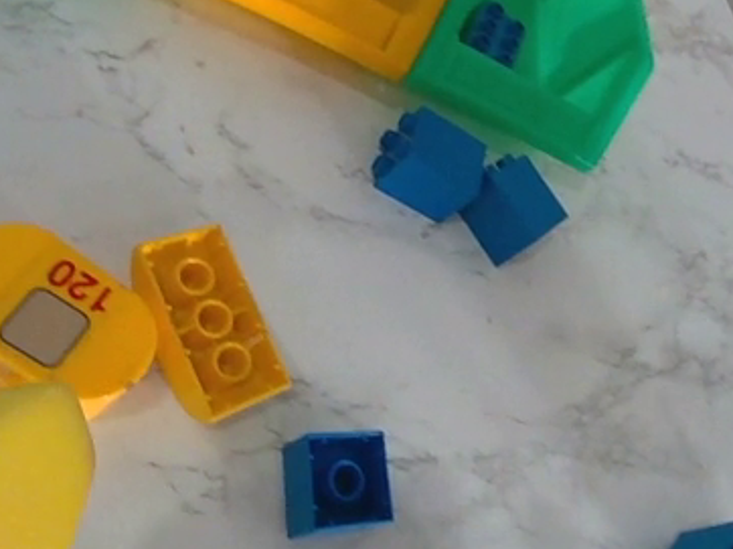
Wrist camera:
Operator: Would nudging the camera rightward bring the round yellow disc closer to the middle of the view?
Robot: no
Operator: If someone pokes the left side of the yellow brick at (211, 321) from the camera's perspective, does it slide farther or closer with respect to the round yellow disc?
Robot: farther
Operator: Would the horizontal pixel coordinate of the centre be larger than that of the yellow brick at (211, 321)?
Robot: yes
